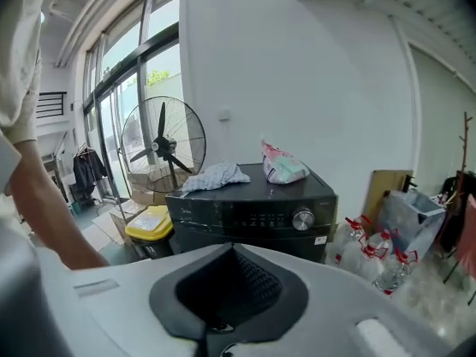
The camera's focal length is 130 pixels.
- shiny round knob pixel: (303,219)
